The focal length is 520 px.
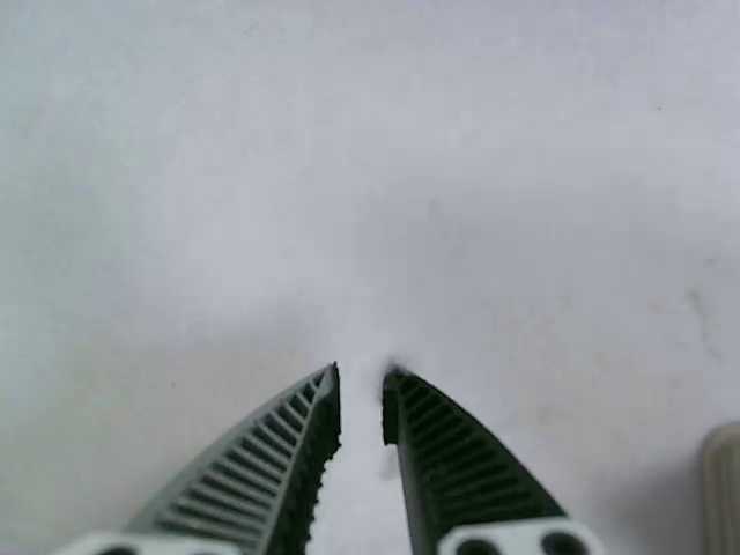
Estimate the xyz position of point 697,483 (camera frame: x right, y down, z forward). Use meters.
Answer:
(0.105, 0.066, 0.162)

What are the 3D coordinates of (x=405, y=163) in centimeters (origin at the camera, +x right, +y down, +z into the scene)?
(1.7, -3.8, 18.7)

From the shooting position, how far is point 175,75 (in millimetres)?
194

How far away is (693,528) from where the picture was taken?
0.520 ft

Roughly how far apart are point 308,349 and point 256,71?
10.6 centimetres

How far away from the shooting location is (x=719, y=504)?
158 mm

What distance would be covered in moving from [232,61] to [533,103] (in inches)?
4.44

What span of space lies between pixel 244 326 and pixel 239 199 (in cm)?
4.4

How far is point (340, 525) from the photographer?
0.152 meters

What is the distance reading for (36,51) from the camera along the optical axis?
195 mm

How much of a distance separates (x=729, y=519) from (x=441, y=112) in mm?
159

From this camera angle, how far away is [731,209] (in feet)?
0.615

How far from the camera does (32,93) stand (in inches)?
7.46

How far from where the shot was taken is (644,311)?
6.90 inches

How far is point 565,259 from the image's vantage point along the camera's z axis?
0.179m

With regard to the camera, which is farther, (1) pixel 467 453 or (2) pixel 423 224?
(2) pixel 423 224

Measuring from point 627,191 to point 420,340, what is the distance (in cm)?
9.3

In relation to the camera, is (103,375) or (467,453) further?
(103,375)

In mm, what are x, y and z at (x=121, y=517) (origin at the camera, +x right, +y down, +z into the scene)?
(-67, 70, 150)

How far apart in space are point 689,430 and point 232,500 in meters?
0.147

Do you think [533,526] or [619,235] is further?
[619,235]
